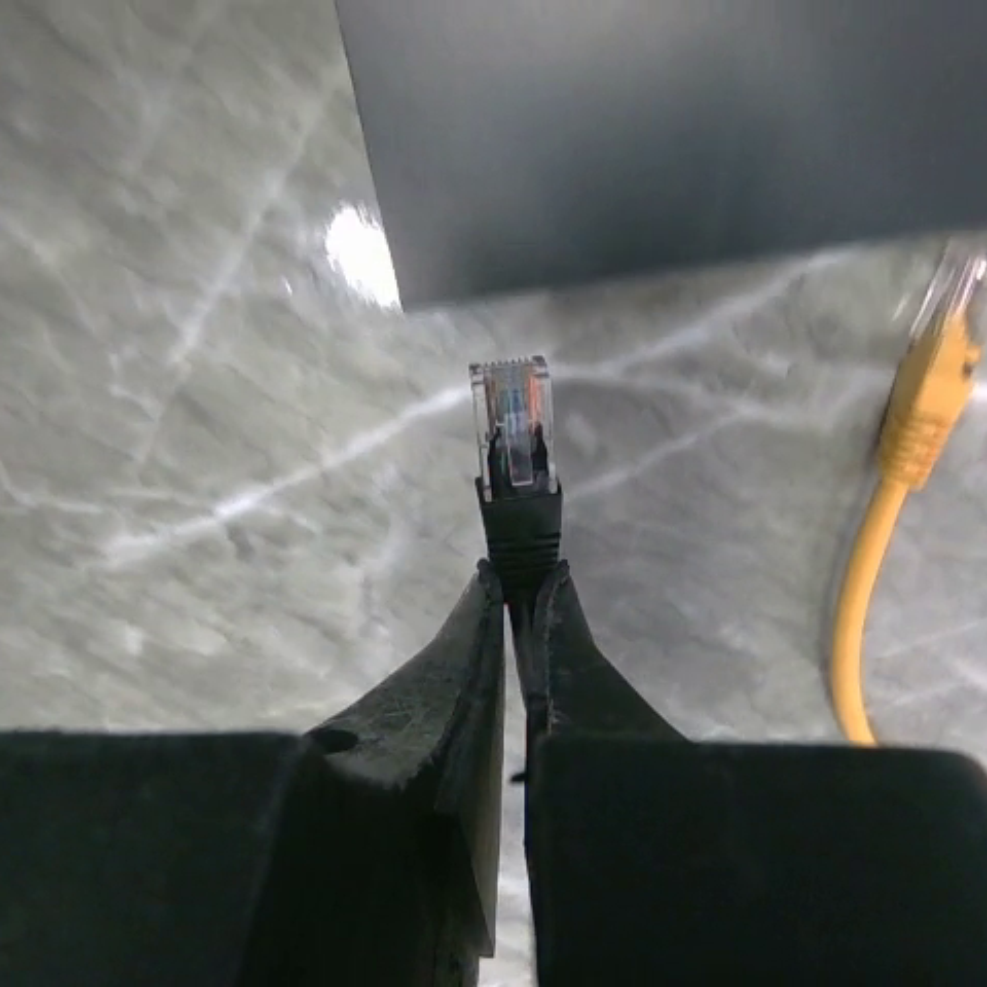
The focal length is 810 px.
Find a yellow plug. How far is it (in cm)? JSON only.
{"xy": [936, 371], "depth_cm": 14.2}
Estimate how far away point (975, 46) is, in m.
0.111
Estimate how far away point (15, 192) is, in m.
0.148
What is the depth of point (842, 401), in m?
0.159
